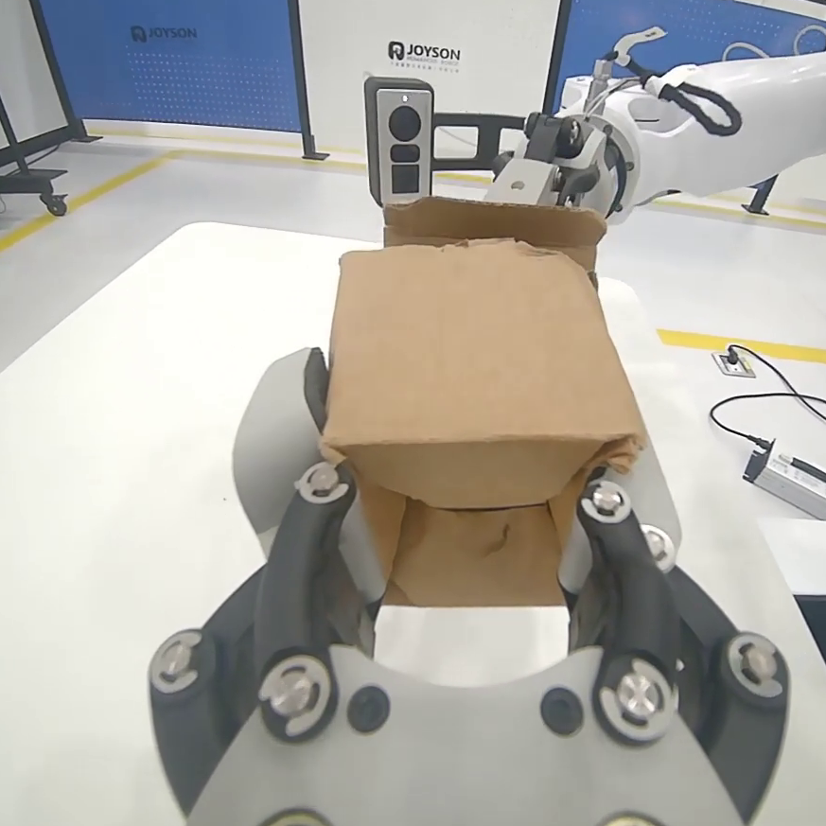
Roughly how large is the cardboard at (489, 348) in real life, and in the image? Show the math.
Real size ~ 11.6 cm
Opposite edges: (470, 605), (501, 204)
Apparent size = sqrt((501 - 470)**2 + (605 - 204)**2) = 402 px
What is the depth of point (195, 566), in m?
0.253
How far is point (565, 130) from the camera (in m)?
0.199
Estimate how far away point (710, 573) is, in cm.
29.5
